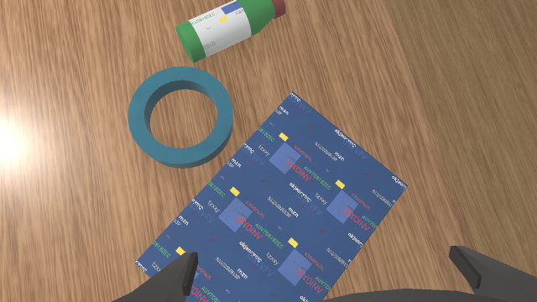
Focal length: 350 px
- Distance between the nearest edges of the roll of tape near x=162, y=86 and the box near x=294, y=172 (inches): 1.0 inches
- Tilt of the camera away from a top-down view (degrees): 15°
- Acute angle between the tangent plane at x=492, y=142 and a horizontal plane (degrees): 0°
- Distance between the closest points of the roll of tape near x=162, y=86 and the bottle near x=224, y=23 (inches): 0.4 inches
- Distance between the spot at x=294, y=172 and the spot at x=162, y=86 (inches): 6.8 inches
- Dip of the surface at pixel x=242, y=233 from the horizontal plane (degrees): 0°
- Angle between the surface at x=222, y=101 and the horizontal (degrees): 0°
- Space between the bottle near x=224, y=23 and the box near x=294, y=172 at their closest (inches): 3.8 inches
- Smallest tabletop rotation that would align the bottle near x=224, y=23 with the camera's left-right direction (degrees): 30°
